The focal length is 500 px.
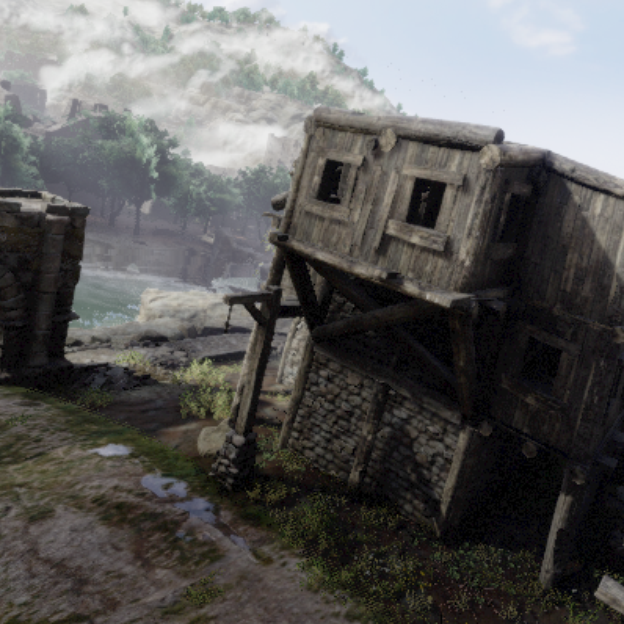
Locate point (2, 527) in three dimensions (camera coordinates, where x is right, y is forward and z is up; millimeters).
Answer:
(-5292, 10227, -3673)

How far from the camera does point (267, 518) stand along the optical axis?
1142cm

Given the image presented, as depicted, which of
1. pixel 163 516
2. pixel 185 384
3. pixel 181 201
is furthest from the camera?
pixel 181 201

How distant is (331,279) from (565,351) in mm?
5231

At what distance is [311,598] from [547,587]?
15.8 feet

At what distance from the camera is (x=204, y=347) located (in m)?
25.4

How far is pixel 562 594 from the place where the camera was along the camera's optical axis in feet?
33.4

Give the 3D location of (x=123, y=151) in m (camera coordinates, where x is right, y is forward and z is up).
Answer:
(-19.42, 54.49, 17.13)

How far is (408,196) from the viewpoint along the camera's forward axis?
934cm

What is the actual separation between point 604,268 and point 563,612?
6.64 metres

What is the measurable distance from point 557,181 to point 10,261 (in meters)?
15.6

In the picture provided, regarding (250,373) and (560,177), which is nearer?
(560,177)

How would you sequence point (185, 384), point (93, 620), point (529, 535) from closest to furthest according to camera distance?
1. point (93, 620)
2. point (529, 535)
3. point (185, 384)

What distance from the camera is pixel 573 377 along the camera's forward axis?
9.60 meters

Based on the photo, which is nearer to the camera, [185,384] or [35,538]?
[35,538]

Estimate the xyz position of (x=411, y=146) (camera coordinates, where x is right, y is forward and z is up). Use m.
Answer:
(1.96, 9.32, 3.24)

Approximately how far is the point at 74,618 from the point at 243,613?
2.41 meters

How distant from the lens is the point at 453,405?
436 inches

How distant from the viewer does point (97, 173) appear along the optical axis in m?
56.4

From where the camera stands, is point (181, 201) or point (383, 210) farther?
point (181, 201)

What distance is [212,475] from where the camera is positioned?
41.8ft

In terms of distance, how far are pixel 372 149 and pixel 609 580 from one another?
8102 mm

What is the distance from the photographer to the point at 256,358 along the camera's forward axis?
12.0 meters
